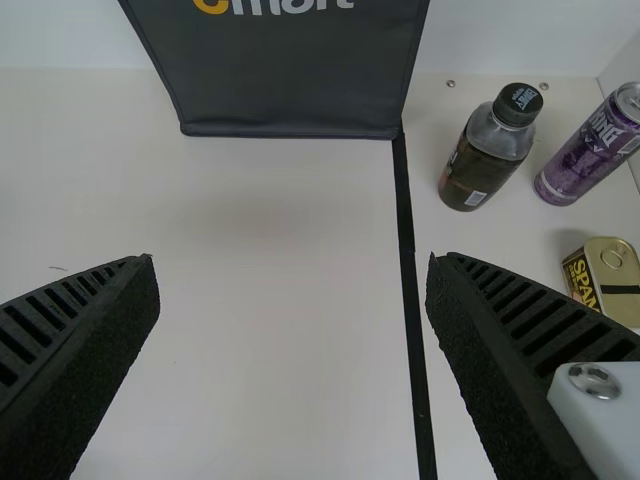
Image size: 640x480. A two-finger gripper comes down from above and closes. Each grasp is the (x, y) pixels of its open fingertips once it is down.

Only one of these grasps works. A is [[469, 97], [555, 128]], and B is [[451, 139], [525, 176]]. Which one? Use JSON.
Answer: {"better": "A", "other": "misses"}

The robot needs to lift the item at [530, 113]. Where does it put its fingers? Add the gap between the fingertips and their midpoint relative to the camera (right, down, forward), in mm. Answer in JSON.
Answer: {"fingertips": [[470, 108], [542, 141]], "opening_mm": 75, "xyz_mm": [180, -112, 379]}

